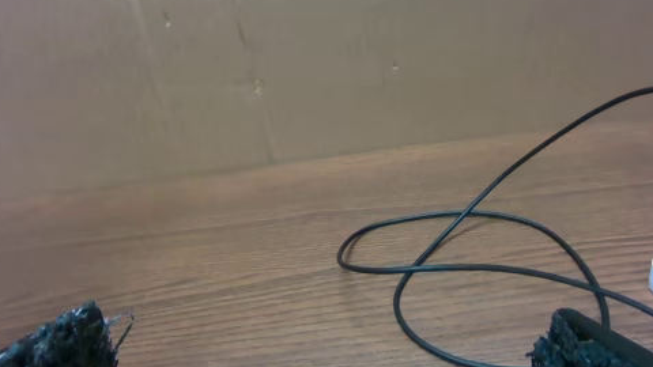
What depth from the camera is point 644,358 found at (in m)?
0.070

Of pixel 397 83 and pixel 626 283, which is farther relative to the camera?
pixel 397 83

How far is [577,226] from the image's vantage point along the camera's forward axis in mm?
402

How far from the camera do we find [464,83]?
58.7 centimetres

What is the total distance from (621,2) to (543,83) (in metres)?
0.127

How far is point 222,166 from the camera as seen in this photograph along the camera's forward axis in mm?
680

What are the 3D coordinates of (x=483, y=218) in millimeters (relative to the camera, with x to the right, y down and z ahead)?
(159, 35, 443)

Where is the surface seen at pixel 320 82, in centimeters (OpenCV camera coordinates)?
(-0.8, -14.0, 60.6)

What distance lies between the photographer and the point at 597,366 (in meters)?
0.077

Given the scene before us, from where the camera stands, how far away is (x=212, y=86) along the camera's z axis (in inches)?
24.60

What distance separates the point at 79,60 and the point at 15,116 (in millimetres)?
151

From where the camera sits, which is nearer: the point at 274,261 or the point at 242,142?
the point at 274,261

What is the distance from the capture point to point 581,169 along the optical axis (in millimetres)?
488

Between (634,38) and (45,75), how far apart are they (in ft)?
2.645

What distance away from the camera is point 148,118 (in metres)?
0.656

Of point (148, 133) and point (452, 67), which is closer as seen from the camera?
point (452, 67)

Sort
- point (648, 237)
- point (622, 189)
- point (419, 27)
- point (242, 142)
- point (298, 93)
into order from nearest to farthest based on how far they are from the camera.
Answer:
point (648, 237) < point (622, 189) < point (419, 27) < point (298, 93) < point (242, 142)

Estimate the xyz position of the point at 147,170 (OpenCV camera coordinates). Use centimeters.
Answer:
(-28.0, -2.1, 69.6)

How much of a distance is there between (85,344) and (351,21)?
54.5cm

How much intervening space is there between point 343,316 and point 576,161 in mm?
341

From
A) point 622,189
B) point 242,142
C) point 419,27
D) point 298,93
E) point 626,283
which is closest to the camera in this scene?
point 626,283

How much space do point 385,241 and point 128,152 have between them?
1.484ft

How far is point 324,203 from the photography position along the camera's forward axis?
0.530 meters
